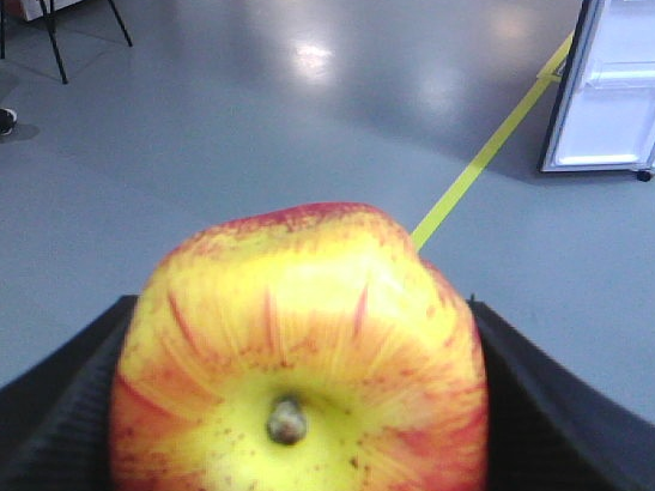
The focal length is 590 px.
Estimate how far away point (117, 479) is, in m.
0.091
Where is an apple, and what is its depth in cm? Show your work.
Location: (299, 362)
Edge pixels: (122, 350), (480, 350)
Size in pixels = 480 − 122 = 358 px
Physical size ≈ 5.7 cm
Distance from the camera = focal length × physical size ÷ size in pixels = 590 × 5.7 ÷ 358 = 9.4 cm
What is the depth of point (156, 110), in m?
2.551
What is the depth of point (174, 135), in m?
2.384
